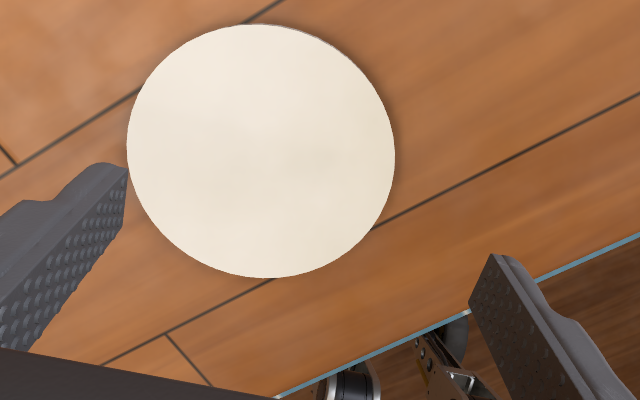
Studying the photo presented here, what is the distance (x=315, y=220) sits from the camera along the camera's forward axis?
0.965 ft

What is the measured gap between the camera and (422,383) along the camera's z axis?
1.464m

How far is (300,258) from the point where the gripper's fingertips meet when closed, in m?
0.155

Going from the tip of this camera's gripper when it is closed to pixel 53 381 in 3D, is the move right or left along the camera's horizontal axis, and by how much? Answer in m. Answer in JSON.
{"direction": "left", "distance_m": 0.028}

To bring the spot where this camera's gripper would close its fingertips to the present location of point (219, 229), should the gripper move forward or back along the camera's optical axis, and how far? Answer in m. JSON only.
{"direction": "forward", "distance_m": 0.144}

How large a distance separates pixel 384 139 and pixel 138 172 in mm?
140

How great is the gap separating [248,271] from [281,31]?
144 millimetres

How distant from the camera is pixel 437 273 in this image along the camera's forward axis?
32.0cm

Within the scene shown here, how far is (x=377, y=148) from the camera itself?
0.276 meters

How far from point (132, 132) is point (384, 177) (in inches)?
5.59

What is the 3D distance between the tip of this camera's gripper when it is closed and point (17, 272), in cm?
8.0

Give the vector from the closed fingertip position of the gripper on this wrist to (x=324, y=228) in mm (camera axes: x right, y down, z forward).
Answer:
(6, 5, 144)

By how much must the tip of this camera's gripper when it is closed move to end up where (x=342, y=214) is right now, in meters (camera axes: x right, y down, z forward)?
(0.017, -0.004, 0.141)

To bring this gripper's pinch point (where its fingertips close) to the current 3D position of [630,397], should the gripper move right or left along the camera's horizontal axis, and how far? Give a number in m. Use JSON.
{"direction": "right", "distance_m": 0.069}

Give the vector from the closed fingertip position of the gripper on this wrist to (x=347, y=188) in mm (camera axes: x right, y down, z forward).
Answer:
(19, -19, 134)

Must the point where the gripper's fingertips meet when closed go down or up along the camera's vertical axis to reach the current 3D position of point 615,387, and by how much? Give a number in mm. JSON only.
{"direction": "down", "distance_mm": 28}

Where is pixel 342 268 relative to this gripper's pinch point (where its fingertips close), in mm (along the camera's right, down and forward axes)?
(18, 32, 165)

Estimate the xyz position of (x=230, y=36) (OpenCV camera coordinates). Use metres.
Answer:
(-0.045, -0.083, 0.251)

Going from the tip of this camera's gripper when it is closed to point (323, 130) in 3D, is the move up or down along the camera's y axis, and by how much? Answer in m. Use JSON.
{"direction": "up", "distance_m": 0.050}

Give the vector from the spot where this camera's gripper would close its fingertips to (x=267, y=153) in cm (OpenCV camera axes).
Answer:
(-2.6, -3.8, 12.5)
